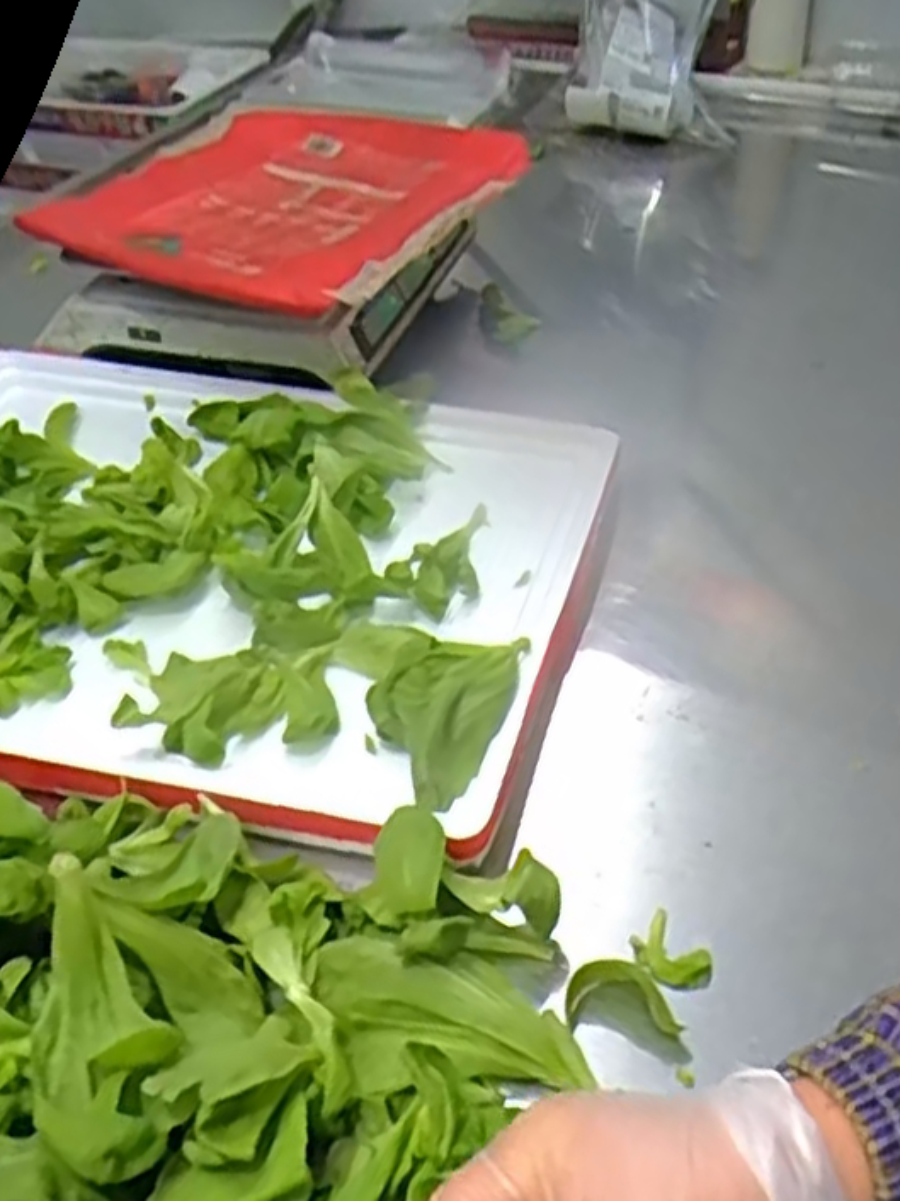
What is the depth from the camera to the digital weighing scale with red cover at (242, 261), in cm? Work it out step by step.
Opposite edges: (21, 216), (454, 261)
Physical size across the line of sight ≈ 37.5 cm
Size in pixels = sqrt((454 - 21)^2 + (261 - 216)^2) = 435 px
Focal length ≈ 1090 px
Depth = focal length * physical size / size in pixels = 1090 * 37.5 / 435 = 94.0 cm
